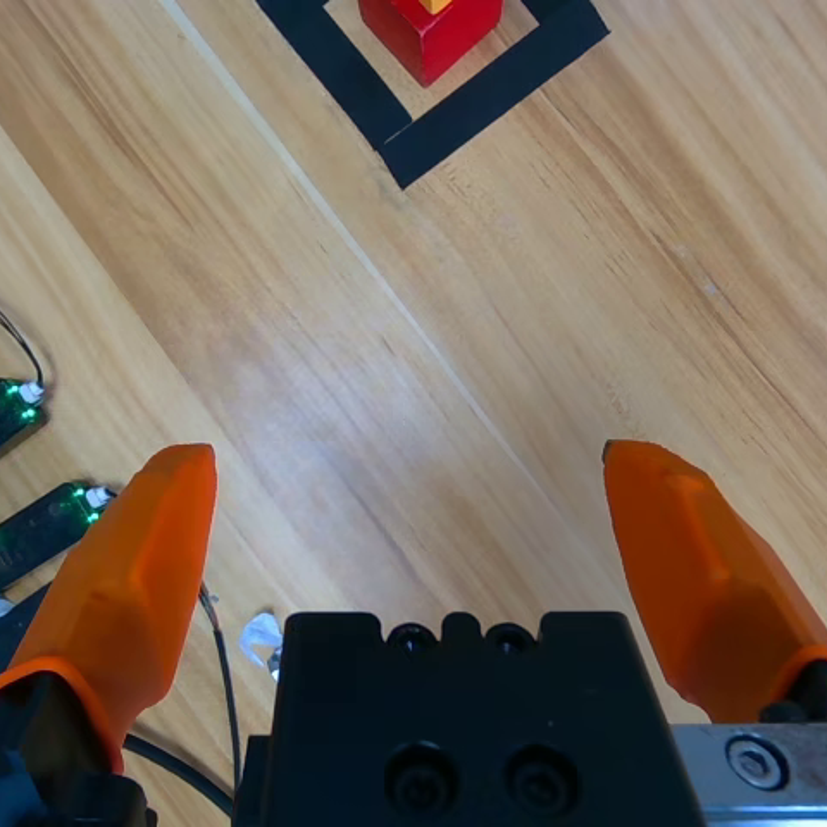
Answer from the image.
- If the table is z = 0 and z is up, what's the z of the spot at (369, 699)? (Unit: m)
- 0.205 meters
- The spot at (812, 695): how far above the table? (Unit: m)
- 0.184 meters
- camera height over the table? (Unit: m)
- 0.275 meters
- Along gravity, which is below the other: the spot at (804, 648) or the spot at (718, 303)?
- the spot at (718, 303)
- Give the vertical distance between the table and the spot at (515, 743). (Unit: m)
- 0.208 meters
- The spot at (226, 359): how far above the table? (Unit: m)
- 0.000 meters
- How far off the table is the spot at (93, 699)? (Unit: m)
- 0.192 meters
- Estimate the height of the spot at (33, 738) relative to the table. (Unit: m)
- 0.204 meters
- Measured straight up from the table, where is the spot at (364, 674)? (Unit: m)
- 0.202 meters
